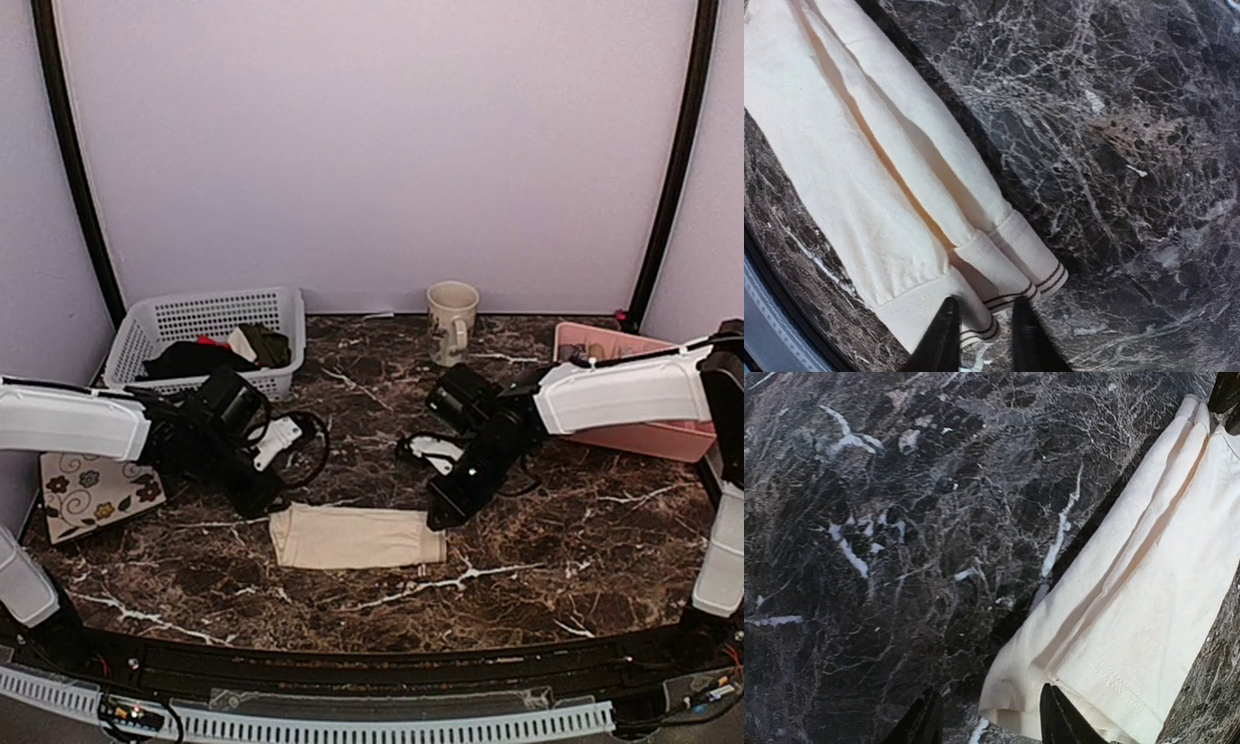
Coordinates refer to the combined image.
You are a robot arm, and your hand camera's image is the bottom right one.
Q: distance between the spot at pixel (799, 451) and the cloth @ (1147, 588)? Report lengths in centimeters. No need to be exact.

Roughly 22 cm.

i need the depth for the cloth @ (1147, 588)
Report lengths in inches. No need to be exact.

Its depth is about 4 in.

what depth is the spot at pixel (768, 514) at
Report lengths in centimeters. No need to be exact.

The spot at pixel (768, 514) sits about 14 cm away.

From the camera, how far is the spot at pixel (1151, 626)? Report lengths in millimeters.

Close to 108 mm.

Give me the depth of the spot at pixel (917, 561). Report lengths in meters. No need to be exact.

It's about 0.13 m away.

